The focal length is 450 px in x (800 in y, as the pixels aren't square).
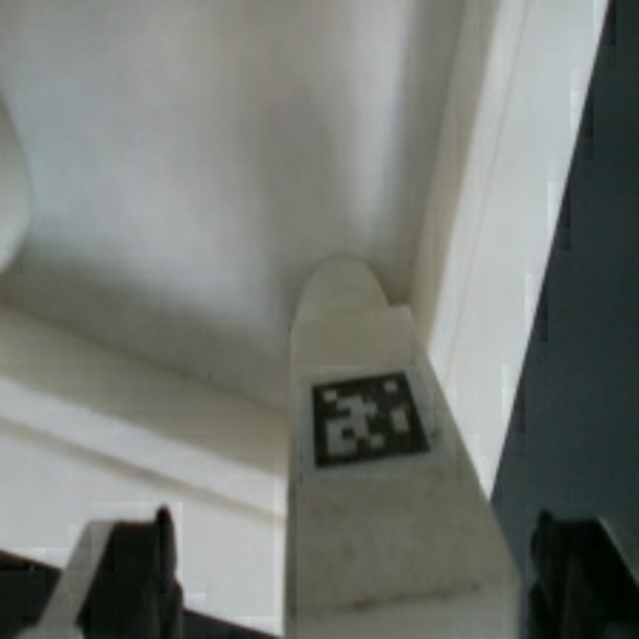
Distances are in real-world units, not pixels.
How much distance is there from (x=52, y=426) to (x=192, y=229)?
4.8 centimetres

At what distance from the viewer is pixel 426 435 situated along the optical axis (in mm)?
81

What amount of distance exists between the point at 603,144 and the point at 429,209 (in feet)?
0.20

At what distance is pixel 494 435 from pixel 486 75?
56mm

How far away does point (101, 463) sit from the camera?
12.2cm

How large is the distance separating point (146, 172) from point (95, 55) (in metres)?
0.02

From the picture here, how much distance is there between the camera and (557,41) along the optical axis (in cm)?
11.2

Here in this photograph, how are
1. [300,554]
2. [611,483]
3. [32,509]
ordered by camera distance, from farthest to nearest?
[611,483] → [32,509] → [300,554]

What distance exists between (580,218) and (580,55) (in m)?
0.05

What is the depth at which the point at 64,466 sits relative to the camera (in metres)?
0.12

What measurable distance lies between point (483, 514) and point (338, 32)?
0.308 ft

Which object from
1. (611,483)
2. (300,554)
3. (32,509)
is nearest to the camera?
(300,554)

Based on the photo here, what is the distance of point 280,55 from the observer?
133 millimetres

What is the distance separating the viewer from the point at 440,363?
0.12m

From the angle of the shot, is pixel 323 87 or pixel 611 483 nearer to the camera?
pixel 323 87

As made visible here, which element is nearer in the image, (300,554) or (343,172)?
(300,554)

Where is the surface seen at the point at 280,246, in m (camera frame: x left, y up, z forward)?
(0.014, 0.012, 0.143)

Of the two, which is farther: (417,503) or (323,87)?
(323,87)

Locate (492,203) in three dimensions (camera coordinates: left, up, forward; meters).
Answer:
(-0.044, 0.016, 0.118)

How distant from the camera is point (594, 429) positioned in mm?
165

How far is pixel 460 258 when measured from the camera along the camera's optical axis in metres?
0.12

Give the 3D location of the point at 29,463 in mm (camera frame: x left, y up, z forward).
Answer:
(79, -22, 121)

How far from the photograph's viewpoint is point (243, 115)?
0.14m
